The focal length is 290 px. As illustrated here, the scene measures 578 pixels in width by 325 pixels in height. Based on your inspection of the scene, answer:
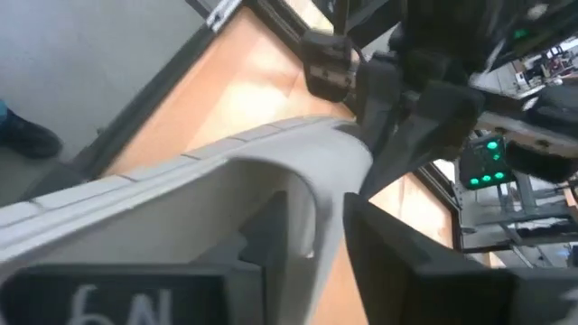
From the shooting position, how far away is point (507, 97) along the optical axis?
16.2cm

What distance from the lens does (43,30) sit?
1023mm

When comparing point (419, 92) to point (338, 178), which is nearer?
point (338, 178)

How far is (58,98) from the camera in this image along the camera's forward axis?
0.985m

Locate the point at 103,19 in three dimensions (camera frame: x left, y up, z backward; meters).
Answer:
(0.745, 0.568, -1.165)

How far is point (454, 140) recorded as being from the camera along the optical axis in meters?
0.175

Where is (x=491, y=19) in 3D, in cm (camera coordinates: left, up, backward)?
(-11.0, 7.5, -15.4)

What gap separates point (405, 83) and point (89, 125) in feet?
3.746

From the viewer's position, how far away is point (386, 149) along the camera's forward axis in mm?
157

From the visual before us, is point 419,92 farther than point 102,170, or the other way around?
point 102,170

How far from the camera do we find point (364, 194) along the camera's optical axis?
0.148 m

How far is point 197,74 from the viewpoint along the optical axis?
37.6 centimetres

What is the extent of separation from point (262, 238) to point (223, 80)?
0.365 m

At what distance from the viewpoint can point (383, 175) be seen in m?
0.151

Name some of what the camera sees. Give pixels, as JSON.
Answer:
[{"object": "strap", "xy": [325, 181]}]

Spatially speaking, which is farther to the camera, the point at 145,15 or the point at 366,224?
the point at 145,15

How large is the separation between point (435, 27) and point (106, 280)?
200mm

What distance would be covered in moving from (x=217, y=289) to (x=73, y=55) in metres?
1.343
